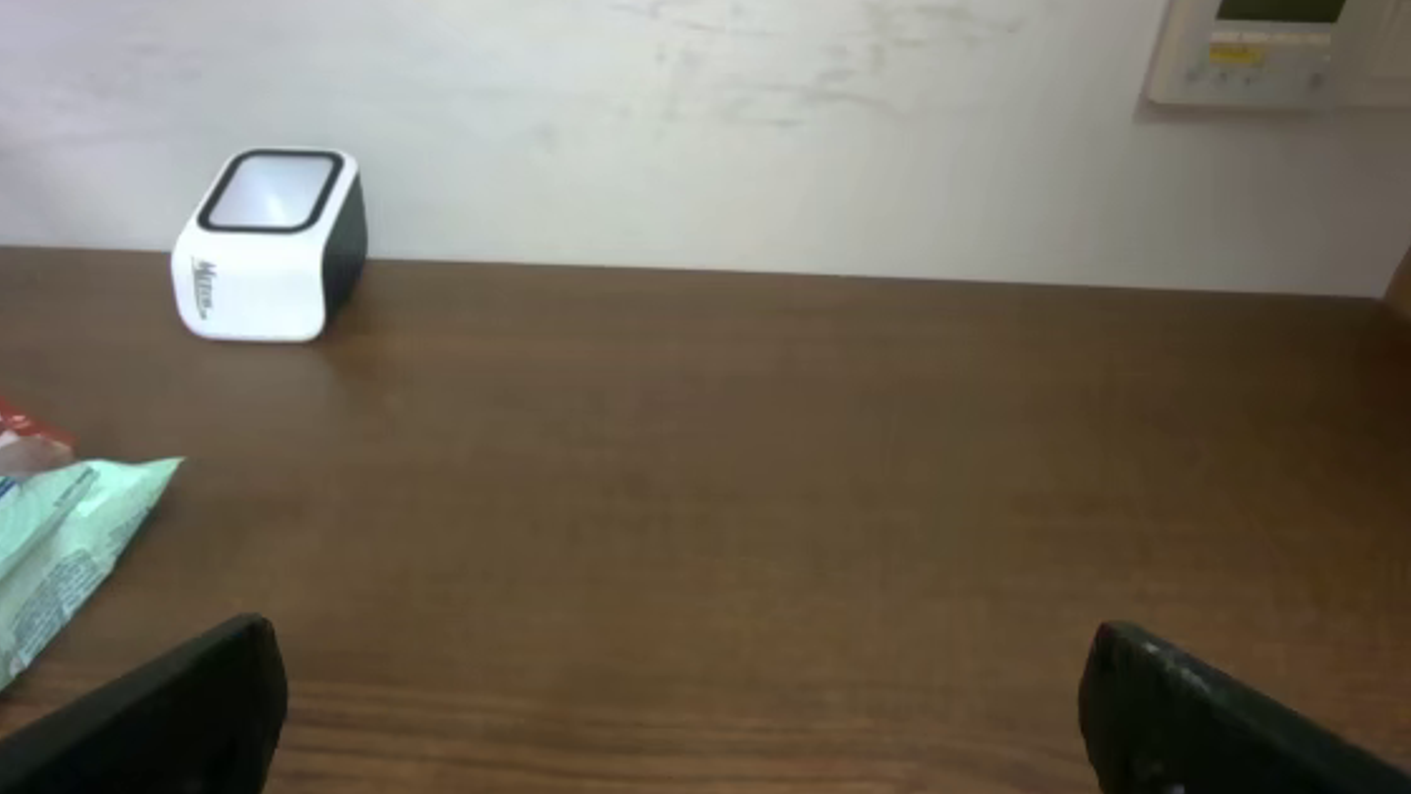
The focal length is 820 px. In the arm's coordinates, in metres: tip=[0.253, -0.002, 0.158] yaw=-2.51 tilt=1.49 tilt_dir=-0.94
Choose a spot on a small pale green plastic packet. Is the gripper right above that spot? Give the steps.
Small pale green plastic packet: pixel (6, 568)
Where the gripper would land: below the image
Gap right in the image: about -0.228 m
Gap up in the image: about 0.142 m
Image right, in the arm's axes = (cos(yaw), sin(yaw)) = (cos(-2.51), sin(-2.51)) = (-0.807, -0.590)
Image up, in the arm's axes = (-sin(yaw), cos(yaw)) = (0.590, -0.807)
Move = gap right * image right + gap up * image up = -0.228 * (-0.807, -0.590) + 0.142 * (0.590, -0.807) = (0.268, 0.020) m
Goal = tip + move = (0.253, -0.002) + (0.268, 0.020) = (0.521, 0.018) m
Distance to move = sqrt(0.268^2 + 0.020^2) = 0.269 m
Lined up (within 0.02 m)? 0.269 >= 0.02, so no
